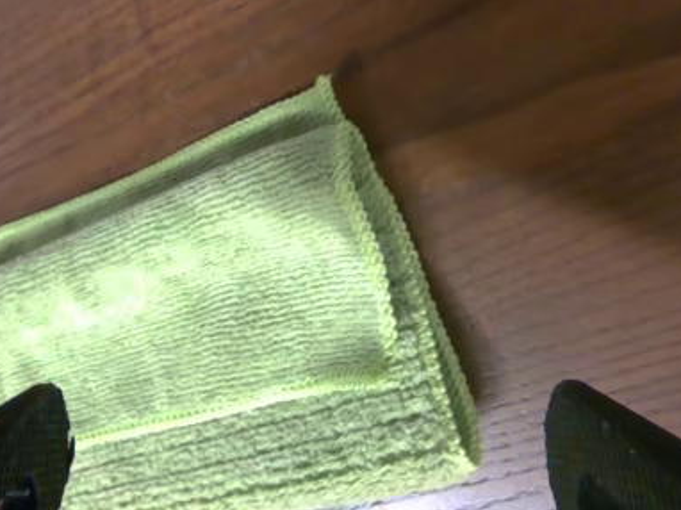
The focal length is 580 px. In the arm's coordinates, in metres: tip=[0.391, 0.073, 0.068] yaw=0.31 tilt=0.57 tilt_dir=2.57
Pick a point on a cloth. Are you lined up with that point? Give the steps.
Cloth: at (207, 295)
Spot straight below the gripper: (379, 357)
Gap right in the image ≈ -0.054 m
Gap up in the image ≈ 0.011 m
Image right, in the arm's axes = (cos(yaw), sin(yaw)) = (cos(0.31), sin(0.31)) = (0.952, 0.305)
Image up, in the arm's axes = (-sin(yaw), cos(yaw)) = (-0.305, 0.952)
Move = gap right * image right + gap up * image up = -0.054 * (0.952, 0.305) + 0.011 * (-0.305, 0.952) = (-0.055, -0.006) m
New position = tip + move = (0.391, 0.073) + (-0.055, -0.006) = (0.336, 0.067) m
Length of the move = sqrt((-0.055)^2 + (-0.006)^2) = 0.055 m
Lined up (within 0.02 m)? 0.055 >= 0.02, so no
